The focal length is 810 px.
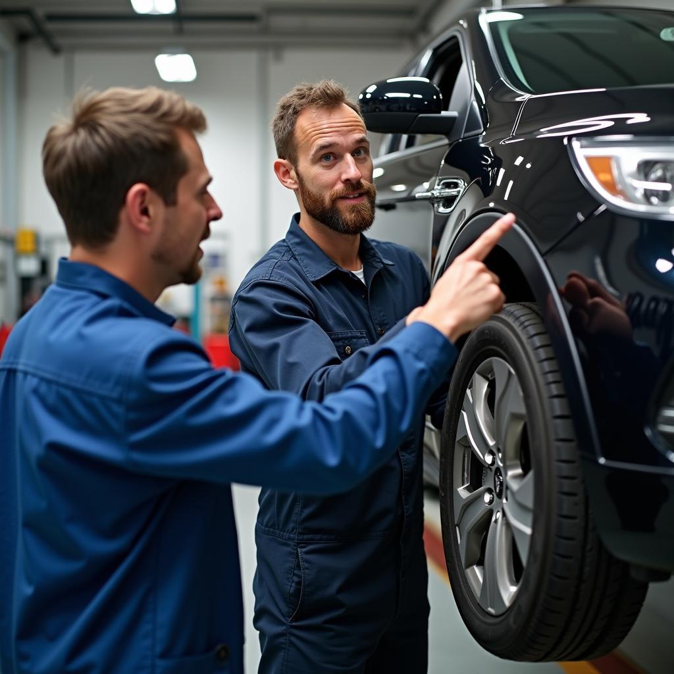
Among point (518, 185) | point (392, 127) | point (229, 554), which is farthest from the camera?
point (392, 127)

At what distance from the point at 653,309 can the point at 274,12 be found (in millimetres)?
10271

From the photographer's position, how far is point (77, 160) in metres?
1.05

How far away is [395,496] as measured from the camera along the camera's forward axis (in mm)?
1653

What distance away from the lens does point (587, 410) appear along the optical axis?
123 centimetres

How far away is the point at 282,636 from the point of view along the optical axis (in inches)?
64.7

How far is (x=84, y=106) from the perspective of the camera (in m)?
1.10

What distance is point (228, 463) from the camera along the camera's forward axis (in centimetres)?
101

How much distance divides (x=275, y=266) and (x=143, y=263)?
0.57 m

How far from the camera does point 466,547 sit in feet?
5.41

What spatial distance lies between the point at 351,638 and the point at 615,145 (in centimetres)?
105

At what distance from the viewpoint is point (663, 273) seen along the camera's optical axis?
1157mm

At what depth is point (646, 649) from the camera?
7.79ft

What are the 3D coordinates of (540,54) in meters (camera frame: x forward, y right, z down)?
(2.05, 0.51, -0.71)

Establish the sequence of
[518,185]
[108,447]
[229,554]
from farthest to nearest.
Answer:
[518,185]
[229,554]
[108,447]

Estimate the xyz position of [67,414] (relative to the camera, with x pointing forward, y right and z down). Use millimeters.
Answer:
(1020, -338, 98)

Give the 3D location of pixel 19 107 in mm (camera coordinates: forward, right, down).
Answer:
(11117, -4341, -3135)

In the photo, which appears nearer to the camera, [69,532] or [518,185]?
[69,532]

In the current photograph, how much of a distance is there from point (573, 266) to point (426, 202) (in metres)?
0.88

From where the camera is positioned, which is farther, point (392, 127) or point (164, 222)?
point (392, 127)

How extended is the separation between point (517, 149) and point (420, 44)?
965 centimetres

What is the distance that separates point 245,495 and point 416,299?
277 centimetres

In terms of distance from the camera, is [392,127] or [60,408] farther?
[392,127]
